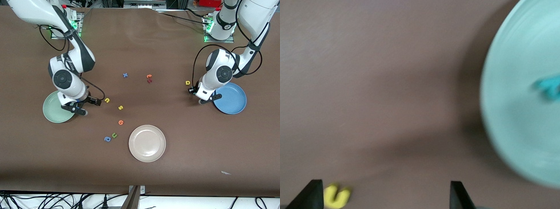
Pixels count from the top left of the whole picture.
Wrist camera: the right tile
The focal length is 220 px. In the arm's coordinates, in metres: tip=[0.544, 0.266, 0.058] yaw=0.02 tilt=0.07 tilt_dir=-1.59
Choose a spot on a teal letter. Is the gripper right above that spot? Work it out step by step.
Teal letter: pixel (556, 88)
Spot straight below the gripper: (391, 152)
Gap right in the picture ≈ 0.155 m
Gap up in the picture ≈ 0.066 m
Picture right, in the arm's axes = (cos(yaw), sin(yaw)) = (cos(0.02), sin(0.02)) = (1.000, 0.020)
Picture up, in the arm's axes = (-sin(yaw), cos(yaw)) = (-0.020, 1.000)
Move = gap right × picture right + gap up × picture up = 0.155 × (1.000, 0.020) + 0.066 × (-0.020, 1.000) = (0.154, 0.069) m
Goal = tip + move = (0.544, 0.266) + (0.154, 0.069) = (0.698, 0.335) m
Length of the move = √(0.154² + 0.069²) = 0.169 m
Lined up (within 0.02 m)? 0.169 ≥ 0.02, so no
